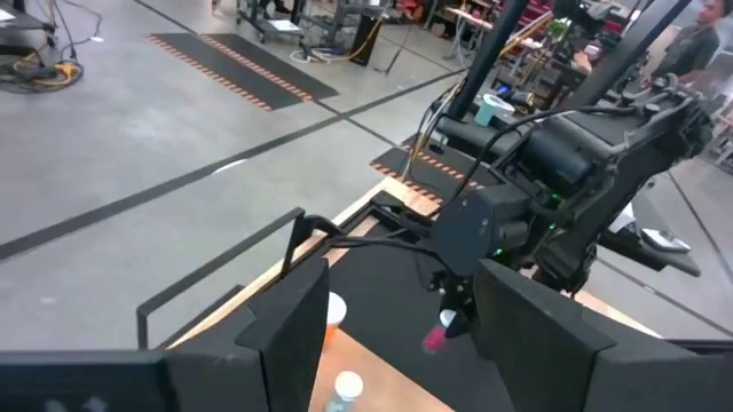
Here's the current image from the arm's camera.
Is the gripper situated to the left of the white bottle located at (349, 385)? nope
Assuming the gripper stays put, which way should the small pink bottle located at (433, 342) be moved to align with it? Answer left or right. left
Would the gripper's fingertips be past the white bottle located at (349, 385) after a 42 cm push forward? yep
